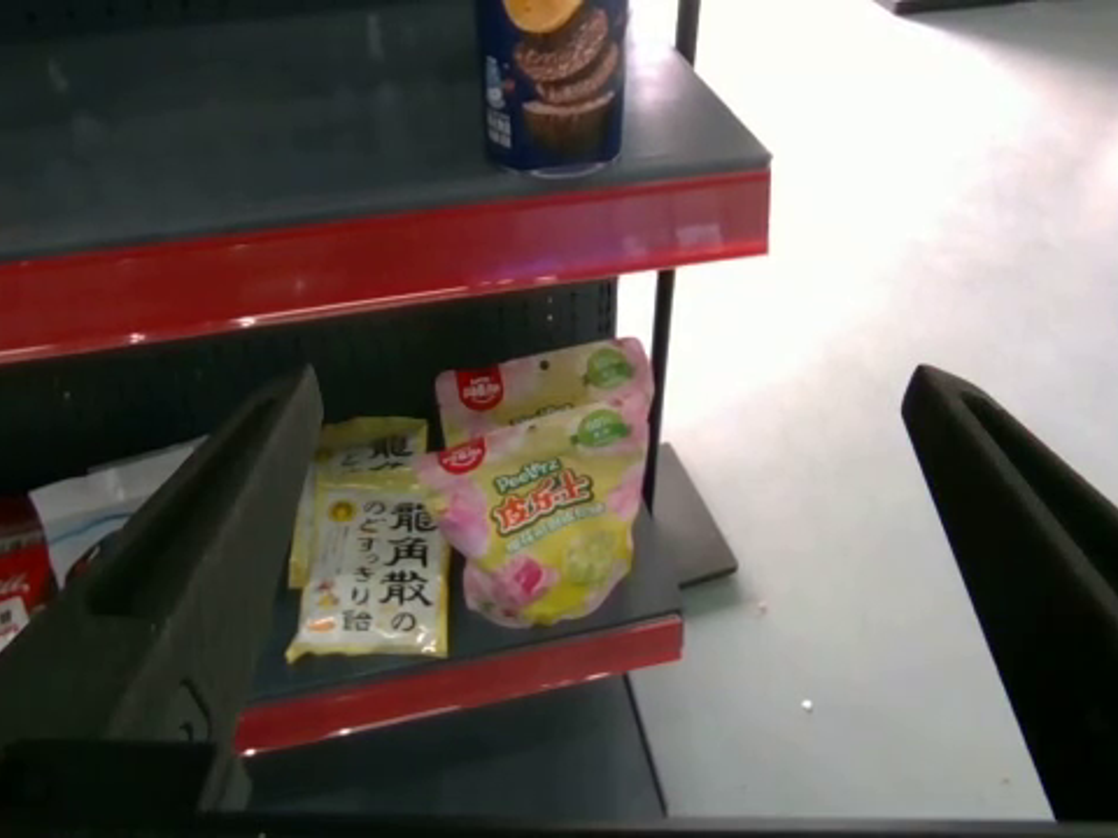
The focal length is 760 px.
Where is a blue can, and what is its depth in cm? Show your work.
Pixel: (553, 84)
Endpoints: (483, 87), (623, 87)
Apparent size = 623 − 483 = 140 px
Actual size ≈ 6.3 cm
Distance from the camera = focal length × actual size / apparent size = 760 × 6.3 / 140 = 34.2 cm
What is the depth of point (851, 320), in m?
1.857
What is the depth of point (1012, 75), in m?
2.765
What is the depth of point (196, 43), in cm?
50.5
